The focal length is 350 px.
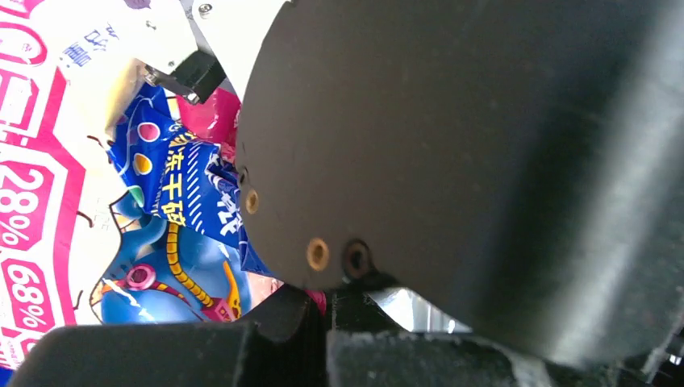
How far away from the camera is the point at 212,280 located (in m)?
0.17

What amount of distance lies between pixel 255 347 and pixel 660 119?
0.06 meters

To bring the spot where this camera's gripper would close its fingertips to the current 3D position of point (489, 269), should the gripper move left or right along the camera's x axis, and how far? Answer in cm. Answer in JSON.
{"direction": "right", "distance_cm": 2.9}

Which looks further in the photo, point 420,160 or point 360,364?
point 420,160

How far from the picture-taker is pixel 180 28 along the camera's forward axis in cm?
12.5

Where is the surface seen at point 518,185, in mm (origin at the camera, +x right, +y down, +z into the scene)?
(24, -2, 49)

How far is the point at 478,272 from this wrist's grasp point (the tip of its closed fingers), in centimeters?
10.2

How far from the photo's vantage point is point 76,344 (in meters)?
0.03

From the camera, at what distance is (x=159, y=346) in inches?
1.33

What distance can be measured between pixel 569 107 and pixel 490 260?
0.02 m

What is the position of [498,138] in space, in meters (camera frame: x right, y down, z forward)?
(0.022, -0.009, 0.051)

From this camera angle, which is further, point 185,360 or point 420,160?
point 420,160

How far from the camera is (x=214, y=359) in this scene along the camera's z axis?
0.03 meters

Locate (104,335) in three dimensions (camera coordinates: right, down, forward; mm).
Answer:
(-25, 14, 35)

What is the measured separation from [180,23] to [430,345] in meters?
0.14

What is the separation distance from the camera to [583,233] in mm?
45

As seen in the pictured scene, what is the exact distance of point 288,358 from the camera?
4.9cm

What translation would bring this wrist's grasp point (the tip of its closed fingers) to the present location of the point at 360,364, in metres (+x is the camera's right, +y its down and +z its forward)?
(0.009, -0.008, -0.115)

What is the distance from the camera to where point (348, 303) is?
0.09 m

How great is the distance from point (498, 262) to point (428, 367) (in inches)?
0.90

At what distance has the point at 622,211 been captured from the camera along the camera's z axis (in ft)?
0.15

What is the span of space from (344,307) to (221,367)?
5.5cm
